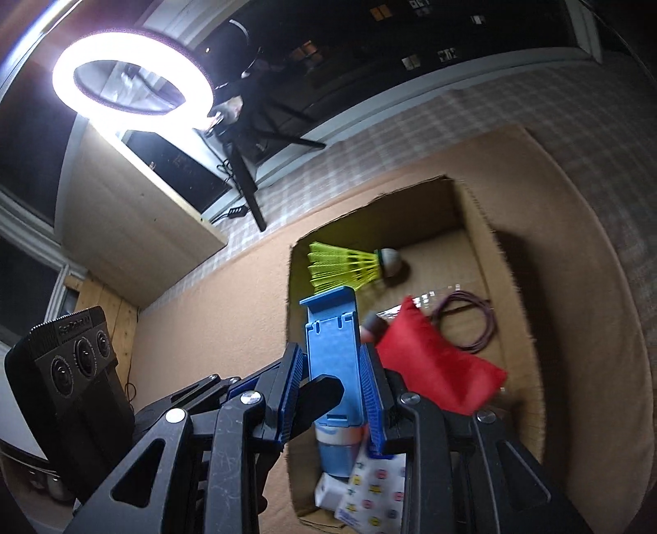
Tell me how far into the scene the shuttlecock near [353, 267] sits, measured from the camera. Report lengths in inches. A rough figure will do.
about 8 inches

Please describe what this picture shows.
A black robotic gripper holds a blue plastic object over an open cardboard box of assorted items on a tan surface, with a lit ring light and windows in the background.

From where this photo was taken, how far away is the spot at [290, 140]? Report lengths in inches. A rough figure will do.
about 15 inches

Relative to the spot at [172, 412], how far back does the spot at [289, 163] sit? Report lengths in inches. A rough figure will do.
about 15 inches

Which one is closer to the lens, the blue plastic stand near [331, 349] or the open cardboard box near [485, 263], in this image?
the blue plastic stand

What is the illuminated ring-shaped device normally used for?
It is normally used to provide even lighting for photography or video recording.

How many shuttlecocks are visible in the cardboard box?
One shuttlecock.

